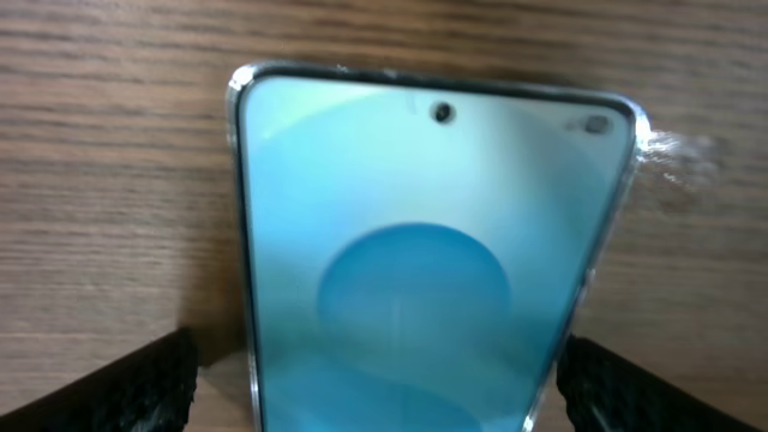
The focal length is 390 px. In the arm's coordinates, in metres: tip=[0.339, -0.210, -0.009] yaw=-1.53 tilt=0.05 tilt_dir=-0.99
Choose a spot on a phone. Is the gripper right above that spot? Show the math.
Phone: at (433, 186)
Going straight down, the gripper lands at: (381, 355)
Gap right in the picture ≈ 0.010 m
Gap up in the picture ≈ 0.046 m
Picture right, in the arm's axes = (cos(yaw), sin(yaw)) = (cos(-1.53), sin(-1.53)) = (0.041, -0.999)
Picture up, in the arm's axes = (-sin(yaw), cos(yaw)) = (0.999, 0.041)
Move = gap right · picture right + gap up · picture up = 0.010 · (0.041, -0.999) + 0.046 · (0.999, 0.041) = (0.046, -0.008) m
Target = tip + move = (0.339, -0.210) + (0.046, -0.008) = (0.385, -0.218) m
Distance to move = √(0.046² + (-0.008)²) = 0.047 m
Lined up (within 0.02 m)? 0.047 ≥ 0.02, so no
